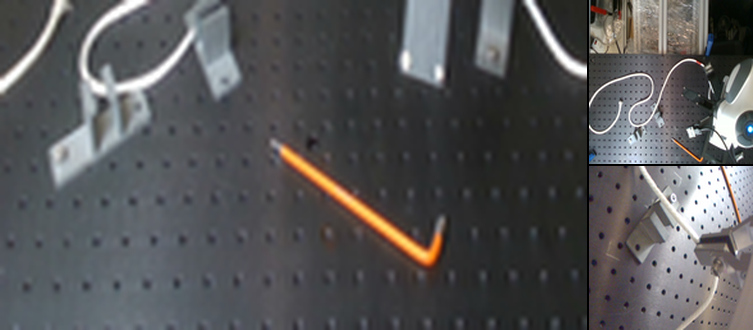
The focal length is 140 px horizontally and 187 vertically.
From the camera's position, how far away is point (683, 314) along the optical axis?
21.0cm

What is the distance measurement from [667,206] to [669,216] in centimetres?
2.0

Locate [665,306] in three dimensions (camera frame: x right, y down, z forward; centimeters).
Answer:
(-1.0, 6.3, 19.0)

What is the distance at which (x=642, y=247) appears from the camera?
16.4cm

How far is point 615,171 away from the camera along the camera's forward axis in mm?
144

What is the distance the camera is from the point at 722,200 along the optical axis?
28.1 centimetres

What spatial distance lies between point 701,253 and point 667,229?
0.08 meters

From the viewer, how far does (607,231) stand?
0.14 m

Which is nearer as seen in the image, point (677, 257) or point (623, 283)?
point (623, 283)

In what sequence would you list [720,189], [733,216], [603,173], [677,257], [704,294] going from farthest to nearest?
[733,216] > [720,189] > [704,294] > [677,257] > [603,173]

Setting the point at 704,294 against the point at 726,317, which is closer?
the point at 704,294

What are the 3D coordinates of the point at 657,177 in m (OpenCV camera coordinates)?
(-0.021, -0.077, 0.180)

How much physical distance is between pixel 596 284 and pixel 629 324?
5.7 cm

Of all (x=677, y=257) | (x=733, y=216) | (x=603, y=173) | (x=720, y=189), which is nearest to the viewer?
(x=603, y=173)

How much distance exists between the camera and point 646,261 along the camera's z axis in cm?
17.2

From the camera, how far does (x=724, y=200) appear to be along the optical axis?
11.03 inches

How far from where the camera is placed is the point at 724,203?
0.28 meters

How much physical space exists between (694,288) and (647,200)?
5.25 inches

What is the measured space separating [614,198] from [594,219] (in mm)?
29

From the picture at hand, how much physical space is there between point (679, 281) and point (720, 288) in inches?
4.61

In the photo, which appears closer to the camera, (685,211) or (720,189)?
(685,211)

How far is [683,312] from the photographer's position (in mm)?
210

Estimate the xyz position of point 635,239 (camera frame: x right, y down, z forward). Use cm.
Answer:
(-4.4, -0.9, 15.9)
